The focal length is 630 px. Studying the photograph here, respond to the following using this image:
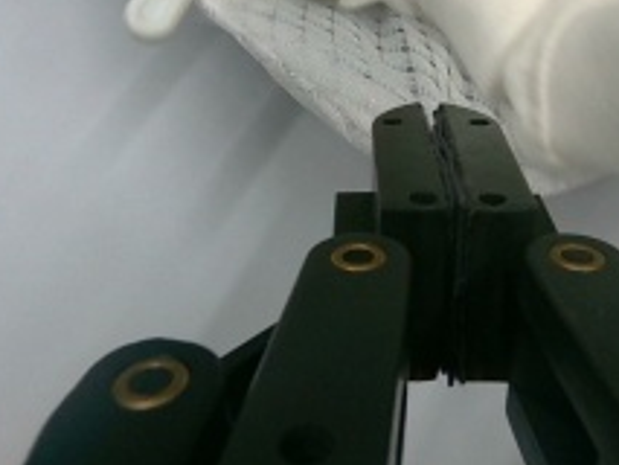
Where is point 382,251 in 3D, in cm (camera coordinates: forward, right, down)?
(7.9, 0.9, 0.2)

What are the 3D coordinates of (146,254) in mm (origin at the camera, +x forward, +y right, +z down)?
(160, -39, 5)

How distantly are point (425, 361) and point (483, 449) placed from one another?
0.213 feet

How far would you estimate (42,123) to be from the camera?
17.2 cm

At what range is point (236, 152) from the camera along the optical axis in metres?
0.17

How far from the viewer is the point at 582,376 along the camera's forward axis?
0.193 ft

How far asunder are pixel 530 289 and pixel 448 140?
37 mm

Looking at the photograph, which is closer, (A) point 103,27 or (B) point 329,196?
(B) point 329,196

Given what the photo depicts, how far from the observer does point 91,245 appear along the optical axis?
0.16 m

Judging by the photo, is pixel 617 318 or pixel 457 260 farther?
pixel 457 260

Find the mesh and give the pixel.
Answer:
(326,45)

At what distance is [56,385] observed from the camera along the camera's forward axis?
0.15 metres

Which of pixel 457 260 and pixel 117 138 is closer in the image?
pixel 457 260

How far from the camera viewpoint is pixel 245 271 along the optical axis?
15.6 cm

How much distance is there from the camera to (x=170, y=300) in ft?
0.51

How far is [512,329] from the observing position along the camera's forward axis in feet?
0.27

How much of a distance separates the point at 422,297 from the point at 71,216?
110 millimetres

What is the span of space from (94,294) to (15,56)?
0.07 meters
